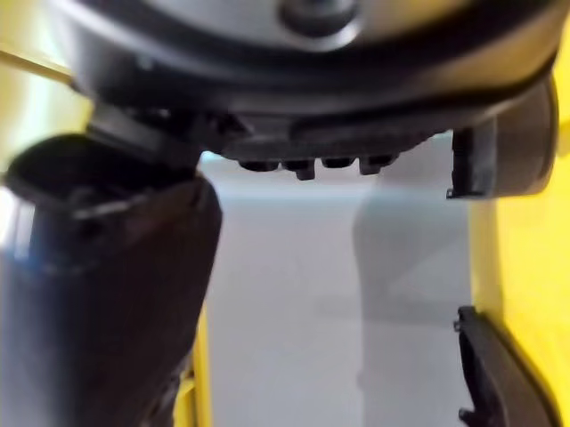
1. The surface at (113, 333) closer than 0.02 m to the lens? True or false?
false
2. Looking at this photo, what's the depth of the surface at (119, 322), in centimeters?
Relative to the camera, the surface at (119, 322) sits at a depth of 4.0 cm.
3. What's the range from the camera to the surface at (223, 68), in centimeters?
In this image, the depth of the surface at (223, 68) is roughly 4.4 cm.
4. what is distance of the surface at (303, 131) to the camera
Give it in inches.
The surface at (303, 131) is at a depth of 2.5 in.
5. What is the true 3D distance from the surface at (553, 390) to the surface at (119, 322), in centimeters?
The surface at (553, 390) and the surface at (119, 322) sit about 30.8 cm from each other.
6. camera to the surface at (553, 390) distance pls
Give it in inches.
The distance between the lens and the surface at (553, 390) is 8.1 in.
